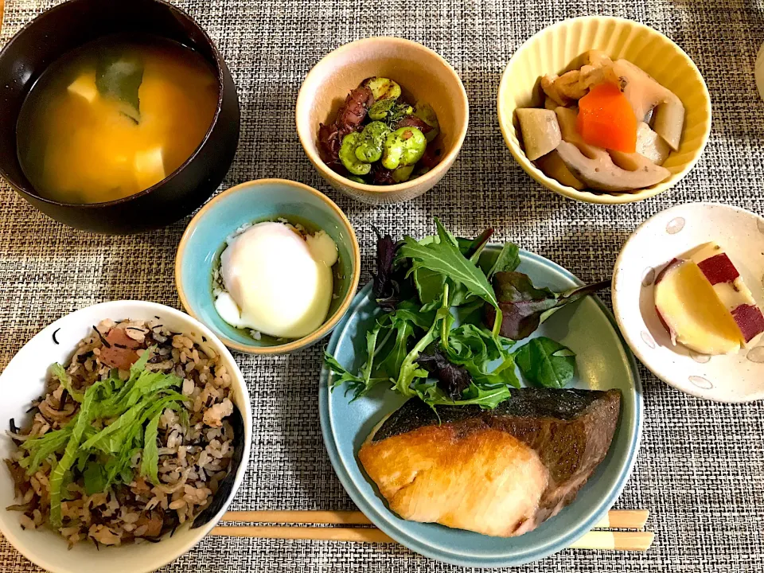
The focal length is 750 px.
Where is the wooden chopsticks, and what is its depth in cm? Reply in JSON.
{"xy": [377, 535], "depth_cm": 47.3}
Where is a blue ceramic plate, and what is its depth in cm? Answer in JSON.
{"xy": [590, 373], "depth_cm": 48.1}
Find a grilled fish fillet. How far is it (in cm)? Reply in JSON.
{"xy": [492, 458], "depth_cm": 44.7}
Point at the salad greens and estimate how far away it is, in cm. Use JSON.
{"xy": [458, 323], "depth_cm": 49.0}
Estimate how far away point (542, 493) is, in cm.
44.4
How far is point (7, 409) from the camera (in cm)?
43.3
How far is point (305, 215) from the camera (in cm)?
49.8
